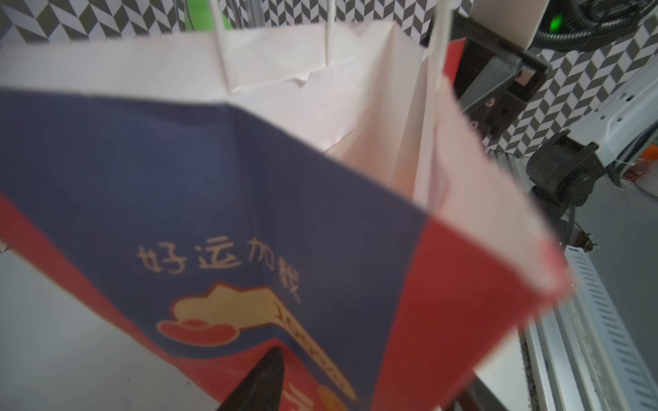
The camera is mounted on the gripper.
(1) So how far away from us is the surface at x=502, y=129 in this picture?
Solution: About 20.2 cm.
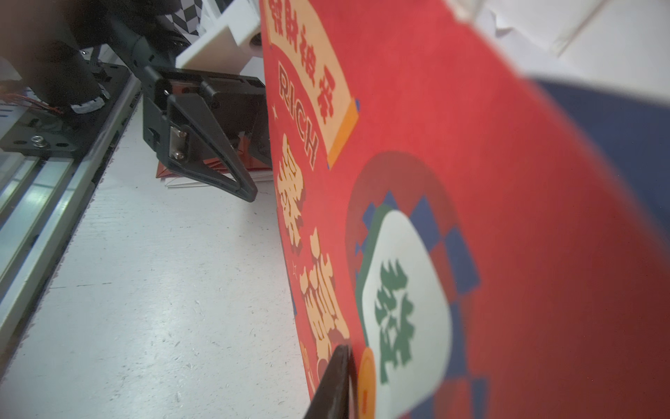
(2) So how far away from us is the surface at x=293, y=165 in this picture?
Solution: About 12.7 cm.
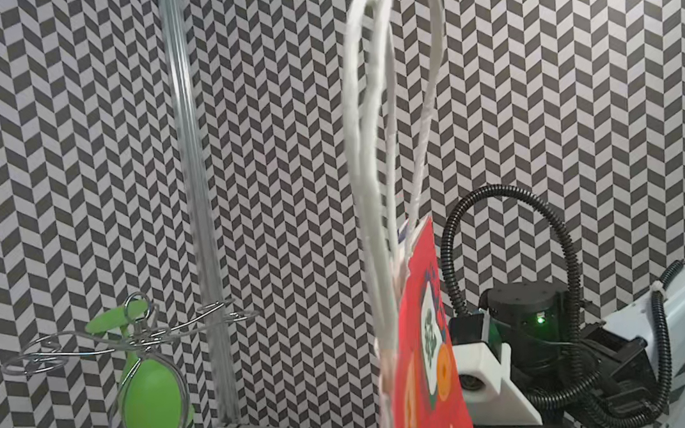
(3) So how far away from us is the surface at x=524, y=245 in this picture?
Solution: About 72.6 cm.
